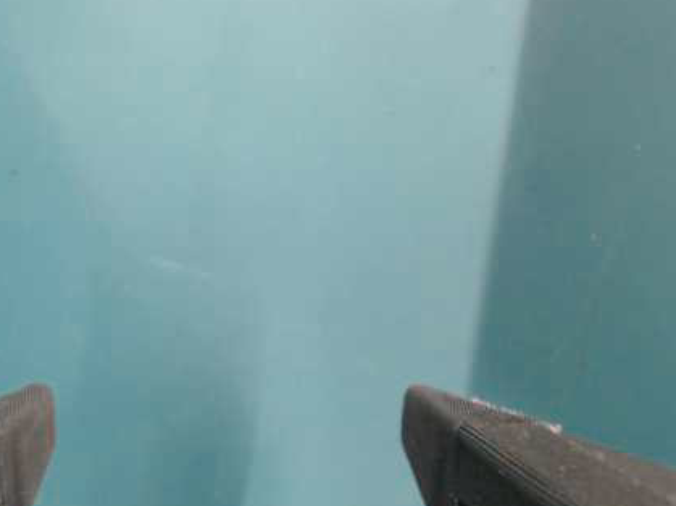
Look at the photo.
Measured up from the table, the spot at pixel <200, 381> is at 0.0 cm.
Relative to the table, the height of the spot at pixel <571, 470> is 11.6 cm.
